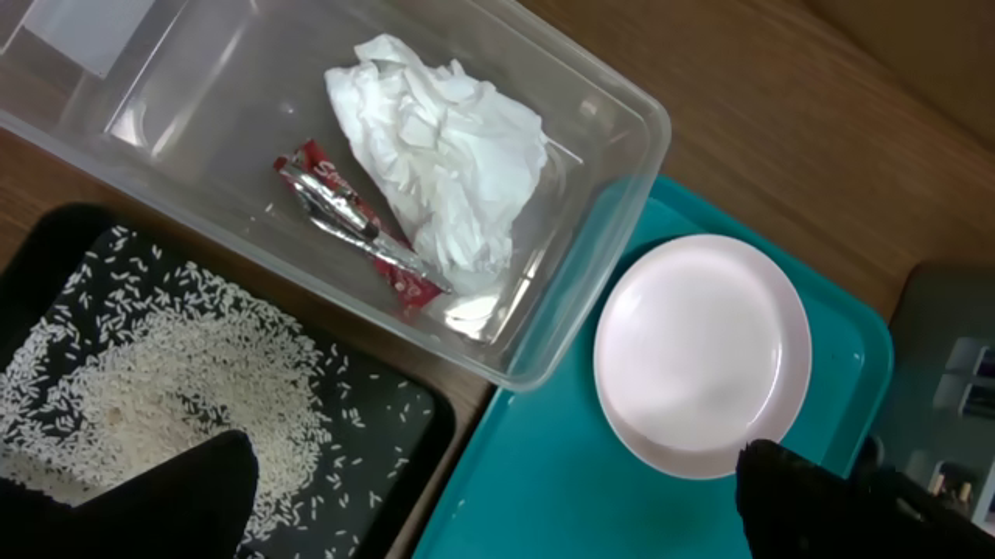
- To pick up the white napkin, how wide is it across?
(A) 110 millimeters (B) 362 millimeters (C) 199 millimeters (D) 60 millimeters
- (A) 110 millimeters
- What distance separates the red wrapper from the camera?
(A) 301 millimeters (B) 560 millimeters
- (A) 301 millimeters
- Depth of the white napkin from the viewer?
(A) 318 millimeters (B) 529 millimeters
- (A) 318 millimeters
